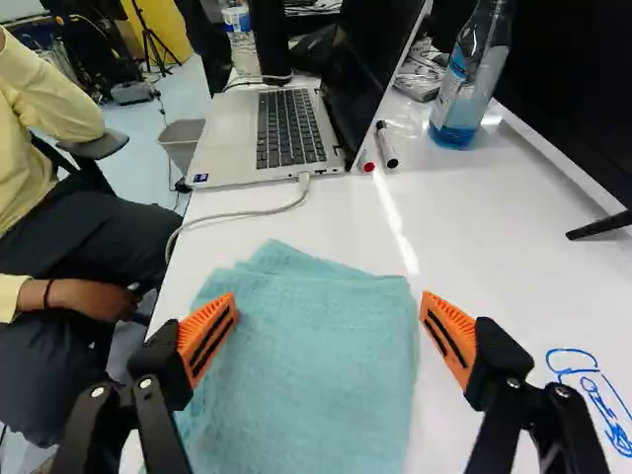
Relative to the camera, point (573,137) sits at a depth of 0.279 metres.
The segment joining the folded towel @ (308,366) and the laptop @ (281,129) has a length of 0.369 metres.
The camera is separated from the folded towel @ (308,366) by 0.173 metres.
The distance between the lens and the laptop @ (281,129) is 0.400 metres.
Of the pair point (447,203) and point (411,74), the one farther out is point (411,74).
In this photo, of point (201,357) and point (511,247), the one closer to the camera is point (201,357).
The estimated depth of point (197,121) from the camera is 1.314 metres.
